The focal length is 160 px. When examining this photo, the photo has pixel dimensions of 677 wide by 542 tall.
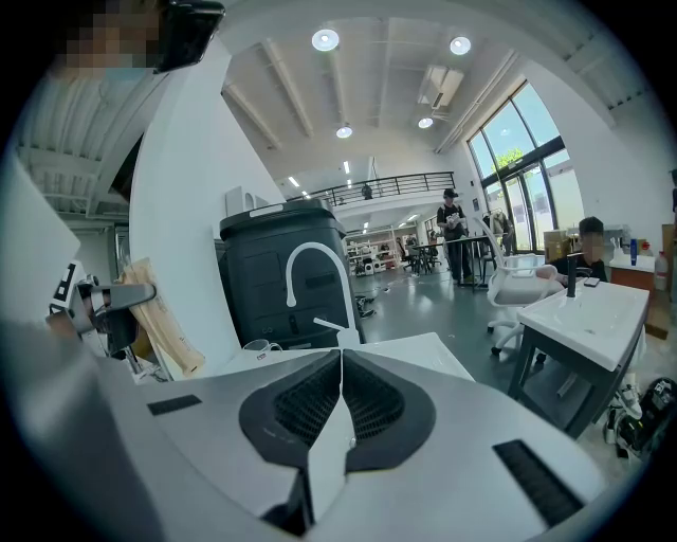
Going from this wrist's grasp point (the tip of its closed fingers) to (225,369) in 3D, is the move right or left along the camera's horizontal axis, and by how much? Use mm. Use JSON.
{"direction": "left", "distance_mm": 385}

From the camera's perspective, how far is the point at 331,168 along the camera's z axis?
523.5 centimetres

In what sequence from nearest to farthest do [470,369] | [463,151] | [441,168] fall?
[470,369] < [463,151] < [441,168]

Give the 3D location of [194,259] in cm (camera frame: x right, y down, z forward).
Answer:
(-50.8, -4.0, 43.5)

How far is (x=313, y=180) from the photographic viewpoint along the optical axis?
5.436m

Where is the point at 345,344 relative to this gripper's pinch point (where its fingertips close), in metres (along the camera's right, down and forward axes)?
(0.017, 0.135, 0.285)

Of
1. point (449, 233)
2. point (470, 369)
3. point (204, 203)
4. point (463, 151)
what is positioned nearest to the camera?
point (204, 203)

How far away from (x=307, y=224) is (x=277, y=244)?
14.1 centimetres

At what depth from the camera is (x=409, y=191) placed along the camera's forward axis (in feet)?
17.102

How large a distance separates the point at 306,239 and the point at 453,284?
294.3 cm

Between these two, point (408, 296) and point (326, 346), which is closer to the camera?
point (326, 346)

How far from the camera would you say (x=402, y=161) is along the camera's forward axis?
16.042 feet

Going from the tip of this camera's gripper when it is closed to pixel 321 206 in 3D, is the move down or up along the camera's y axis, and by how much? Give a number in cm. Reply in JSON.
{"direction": "up", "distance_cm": 30.5}

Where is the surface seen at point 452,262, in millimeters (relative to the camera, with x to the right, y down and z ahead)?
(1901, -166, 2435)

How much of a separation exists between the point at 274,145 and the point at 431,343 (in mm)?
6758

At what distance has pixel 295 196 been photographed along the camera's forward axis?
564.7cm

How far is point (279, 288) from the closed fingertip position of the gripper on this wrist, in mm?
566

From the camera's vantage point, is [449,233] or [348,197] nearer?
[449,233]

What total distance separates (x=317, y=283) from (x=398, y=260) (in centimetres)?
431.8

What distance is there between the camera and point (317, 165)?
5.066 m

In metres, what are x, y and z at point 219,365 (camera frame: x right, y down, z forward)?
(-0.445, 0.343, 0.450)

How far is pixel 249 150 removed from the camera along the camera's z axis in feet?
7.093

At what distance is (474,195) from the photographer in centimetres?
418.2

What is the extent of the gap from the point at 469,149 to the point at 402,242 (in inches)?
162.09

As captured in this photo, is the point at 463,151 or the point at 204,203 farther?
the point at 463,151

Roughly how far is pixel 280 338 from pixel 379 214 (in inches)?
213.61

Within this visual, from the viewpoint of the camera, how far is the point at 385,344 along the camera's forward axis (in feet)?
1.514
